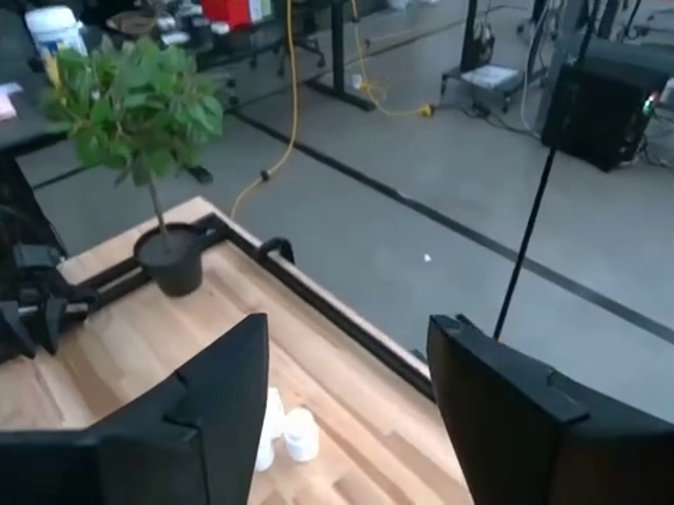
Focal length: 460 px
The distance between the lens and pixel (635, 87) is 2.43 meters.
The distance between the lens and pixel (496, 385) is 0.07 meters.
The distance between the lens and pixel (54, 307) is 0.59 meters.
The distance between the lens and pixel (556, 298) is 1.96 meters.
